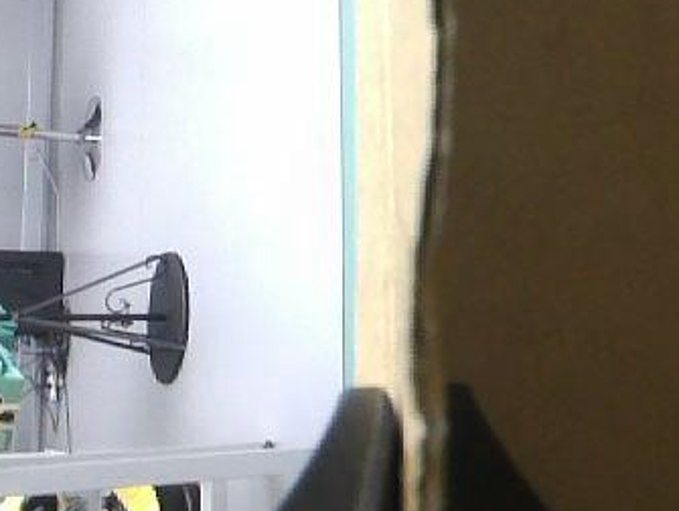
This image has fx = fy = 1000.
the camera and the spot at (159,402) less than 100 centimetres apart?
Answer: no
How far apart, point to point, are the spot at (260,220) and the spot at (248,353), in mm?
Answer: about 354 millimetres
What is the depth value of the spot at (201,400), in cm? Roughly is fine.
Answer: about 297 centimetres
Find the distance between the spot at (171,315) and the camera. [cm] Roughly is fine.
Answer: about 320 centimetres
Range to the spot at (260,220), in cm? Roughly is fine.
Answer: about 264 centimetres
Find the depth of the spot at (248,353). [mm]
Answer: about 2670 millimetres
